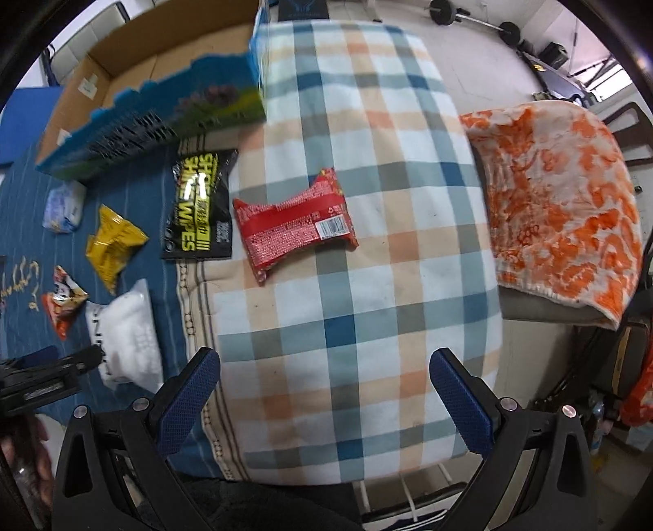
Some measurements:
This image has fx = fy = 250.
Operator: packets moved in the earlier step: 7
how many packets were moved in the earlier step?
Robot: 7 packets
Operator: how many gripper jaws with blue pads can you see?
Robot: there are two of them.
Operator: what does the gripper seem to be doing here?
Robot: sorting or picking up snack packets
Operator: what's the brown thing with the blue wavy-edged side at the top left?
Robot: an open cardboard box
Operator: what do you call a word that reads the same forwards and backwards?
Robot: it's called a palindrome.
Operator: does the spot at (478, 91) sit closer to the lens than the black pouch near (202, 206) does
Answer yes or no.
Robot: No
